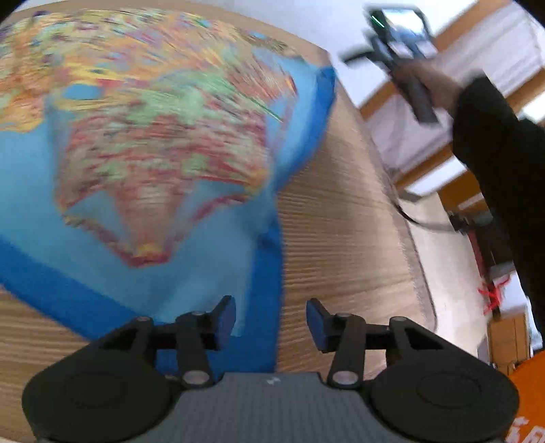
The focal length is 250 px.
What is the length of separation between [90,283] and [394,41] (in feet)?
1.30

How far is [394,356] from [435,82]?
0.29 meters

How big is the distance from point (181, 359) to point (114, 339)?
0.03 meters

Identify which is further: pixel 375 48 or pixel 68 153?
pixel 375 48

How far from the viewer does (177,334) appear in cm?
8.1

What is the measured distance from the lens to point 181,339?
7.8 cm

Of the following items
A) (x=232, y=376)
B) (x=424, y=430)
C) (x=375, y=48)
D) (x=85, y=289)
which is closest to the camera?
(x=424, y=430)

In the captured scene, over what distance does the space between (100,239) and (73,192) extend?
0.04 metres

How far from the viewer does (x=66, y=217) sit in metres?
0.12

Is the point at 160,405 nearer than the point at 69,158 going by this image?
Yes

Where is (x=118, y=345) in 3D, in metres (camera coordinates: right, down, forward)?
(-0.056, 0.038, 0.074)

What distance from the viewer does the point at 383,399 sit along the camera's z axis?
1.90 inches

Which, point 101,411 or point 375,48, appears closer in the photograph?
point 101,411

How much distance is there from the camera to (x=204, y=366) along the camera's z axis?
64mm

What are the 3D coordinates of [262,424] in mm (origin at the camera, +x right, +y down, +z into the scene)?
(-2, 38, 43)

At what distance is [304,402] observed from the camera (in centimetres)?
5.0

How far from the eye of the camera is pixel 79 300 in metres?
0.12

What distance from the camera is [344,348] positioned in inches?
2.91

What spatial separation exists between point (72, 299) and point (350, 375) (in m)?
0.15

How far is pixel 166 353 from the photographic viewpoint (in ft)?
0.43

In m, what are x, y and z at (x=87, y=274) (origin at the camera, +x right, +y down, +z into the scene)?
(-0.113, 0.021, 0.124)

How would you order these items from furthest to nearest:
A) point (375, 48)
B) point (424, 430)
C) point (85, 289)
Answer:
point (375, 48), point (85, 289), point (424, 430)

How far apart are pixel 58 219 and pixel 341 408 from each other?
18.0 centimetres
